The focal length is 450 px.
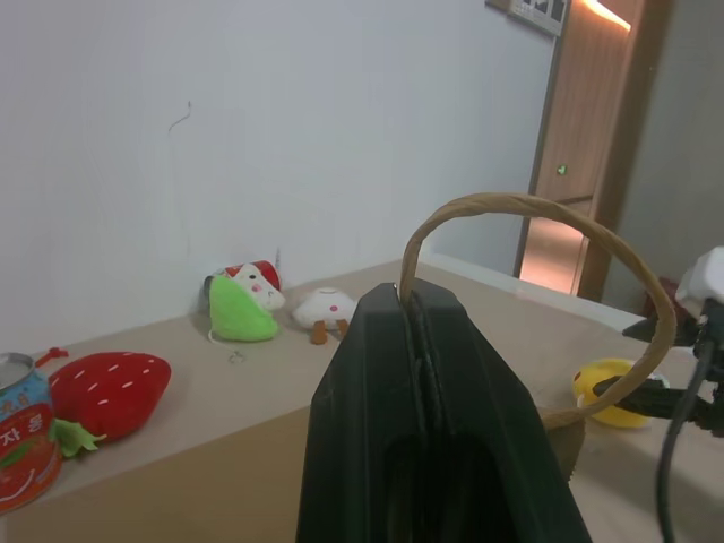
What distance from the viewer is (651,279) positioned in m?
0.081

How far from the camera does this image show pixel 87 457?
33.5 cm

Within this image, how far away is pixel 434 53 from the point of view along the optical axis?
0.803 metres

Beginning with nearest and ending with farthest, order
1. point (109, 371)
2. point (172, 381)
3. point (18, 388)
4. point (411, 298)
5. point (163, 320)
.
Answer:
point (411, 298) → point (18, 388) → point (109, 371) → point (172, 381) → point (163, 320)

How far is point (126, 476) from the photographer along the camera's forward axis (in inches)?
12.56

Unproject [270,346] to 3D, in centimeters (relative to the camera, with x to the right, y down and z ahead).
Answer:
(-10.4, 8.3, 51.7)

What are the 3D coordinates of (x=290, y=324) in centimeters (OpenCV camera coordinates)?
(-9.1, 6.4, 57.3)

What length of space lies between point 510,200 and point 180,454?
343 mm

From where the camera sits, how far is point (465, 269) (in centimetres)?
86.8

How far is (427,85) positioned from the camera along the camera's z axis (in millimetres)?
809

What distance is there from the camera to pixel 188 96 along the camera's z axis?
51.7 centimetres

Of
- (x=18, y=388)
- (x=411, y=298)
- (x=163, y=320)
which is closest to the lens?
(x=411, y=298)

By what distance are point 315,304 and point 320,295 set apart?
0.059 feet

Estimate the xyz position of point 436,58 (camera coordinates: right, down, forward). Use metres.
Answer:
(0.134, -0.390, 0.807)

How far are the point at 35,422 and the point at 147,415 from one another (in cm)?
8.9

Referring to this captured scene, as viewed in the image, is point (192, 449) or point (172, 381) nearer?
point (192, 449)

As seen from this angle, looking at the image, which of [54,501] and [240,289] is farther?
[240,289]

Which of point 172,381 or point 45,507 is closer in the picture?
point 45,507

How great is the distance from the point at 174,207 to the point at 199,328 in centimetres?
14.8

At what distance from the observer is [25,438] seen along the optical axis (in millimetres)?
278

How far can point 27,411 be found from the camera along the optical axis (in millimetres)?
278

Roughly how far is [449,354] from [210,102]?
0.553m

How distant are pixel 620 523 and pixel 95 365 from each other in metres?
0.401
